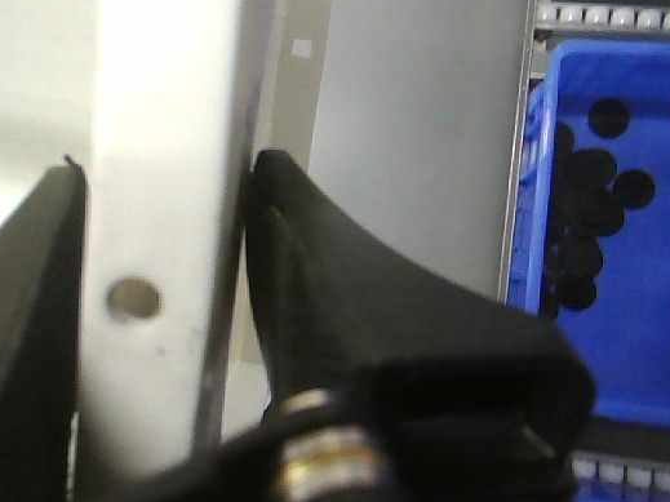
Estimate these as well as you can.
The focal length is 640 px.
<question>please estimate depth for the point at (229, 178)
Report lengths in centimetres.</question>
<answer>8.8 centimetres</answer>
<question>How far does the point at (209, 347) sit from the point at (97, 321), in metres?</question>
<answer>0.015 metres</answer>
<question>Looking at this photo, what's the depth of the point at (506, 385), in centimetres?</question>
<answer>6.3 centimetres</answer>
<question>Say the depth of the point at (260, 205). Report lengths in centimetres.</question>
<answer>10.8 centimetres</answer>
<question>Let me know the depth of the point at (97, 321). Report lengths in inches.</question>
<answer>3.3 inches</answer>
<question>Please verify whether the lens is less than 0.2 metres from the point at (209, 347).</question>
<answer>yes</answer>
